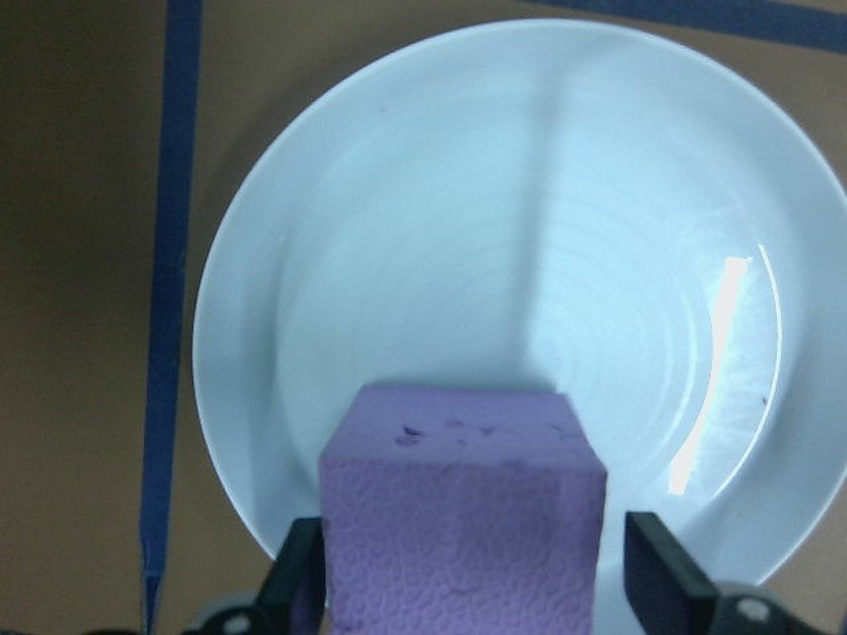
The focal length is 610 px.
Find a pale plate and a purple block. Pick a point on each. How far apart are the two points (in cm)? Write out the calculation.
Pale plate: at (563, 205), depth ≈ 17.7 cm
Purple block: at (463, 496), depth ≈ 13.9 cm
Difference in the image plane ≈ 7.9 cm
Depth difference = 17.7 - 13.9 = 3.8 cm
Total distance = √(difference in the image plane² + depth difference²) = √(7.9² + 3.8²) = 8.8 cm
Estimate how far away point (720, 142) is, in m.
0.170
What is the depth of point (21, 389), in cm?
20.1
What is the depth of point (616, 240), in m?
0.179
